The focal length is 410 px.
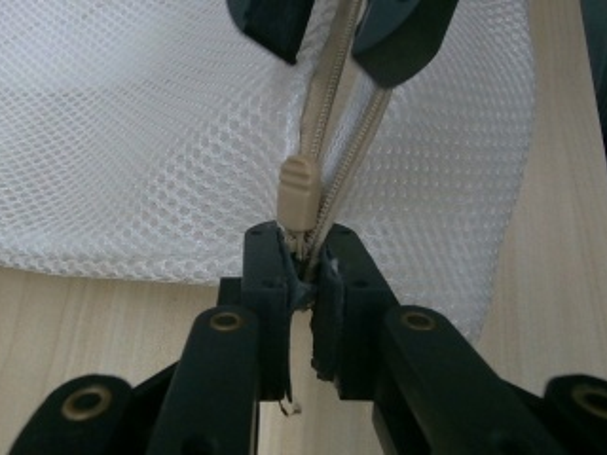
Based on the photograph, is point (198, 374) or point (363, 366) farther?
point (363, 366)

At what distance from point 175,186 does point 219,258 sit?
0.118 ft

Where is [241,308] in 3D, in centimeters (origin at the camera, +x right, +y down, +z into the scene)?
(-1.1, 1.4, 7.3)

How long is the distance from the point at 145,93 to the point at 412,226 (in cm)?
14.2

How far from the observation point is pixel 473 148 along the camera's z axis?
132mm

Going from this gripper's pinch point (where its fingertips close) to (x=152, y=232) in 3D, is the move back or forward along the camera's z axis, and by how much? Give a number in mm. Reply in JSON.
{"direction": "forward", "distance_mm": 31}

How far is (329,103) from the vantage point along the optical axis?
3.56 inches

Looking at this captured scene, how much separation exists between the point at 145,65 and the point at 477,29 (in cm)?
14.7

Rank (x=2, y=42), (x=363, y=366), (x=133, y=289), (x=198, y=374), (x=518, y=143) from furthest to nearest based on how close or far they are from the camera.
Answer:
(x=2, y=42) > (x=133, y=289) > (x=518, y=143) > (x=363, y=366) > (x=198, y=374)

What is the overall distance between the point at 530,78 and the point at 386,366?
12.7cm

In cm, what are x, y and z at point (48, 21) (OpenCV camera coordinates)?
(-13.3, -10.7, 20.1)

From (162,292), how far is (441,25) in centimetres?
14.2

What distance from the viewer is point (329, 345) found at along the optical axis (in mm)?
83

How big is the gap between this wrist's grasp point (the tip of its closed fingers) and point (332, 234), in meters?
0.019

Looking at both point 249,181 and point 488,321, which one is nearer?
point 249,181

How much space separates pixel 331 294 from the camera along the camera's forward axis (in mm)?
84

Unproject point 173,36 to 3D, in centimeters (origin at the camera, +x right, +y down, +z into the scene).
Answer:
(-6.5, -9.5, 20.0)

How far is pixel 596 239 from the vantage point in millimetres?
189

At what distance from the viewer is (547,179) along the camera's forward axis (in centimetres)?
19.8

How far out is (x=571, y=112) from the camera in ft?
0.695

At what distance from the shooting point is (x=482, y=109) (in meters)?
0.135

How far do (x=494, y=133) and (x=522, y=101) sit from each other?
20 millimetres

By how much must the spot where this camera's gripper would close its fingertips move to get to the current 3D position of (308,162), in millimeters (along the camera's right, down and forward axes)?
(2, -22, -24)

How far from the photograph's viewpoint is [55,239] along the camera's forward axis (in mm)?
159

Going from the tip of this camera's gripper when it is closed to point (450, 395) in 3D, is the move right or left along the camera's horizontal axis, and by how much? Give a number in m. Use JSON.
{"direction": "right", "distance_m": 0.020}

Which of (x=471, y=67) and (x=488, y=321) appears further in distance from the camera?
(x=488, y=321)

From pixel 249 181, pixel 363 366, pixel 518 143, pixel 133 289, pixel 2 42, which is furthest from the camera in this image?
pixel 2 42
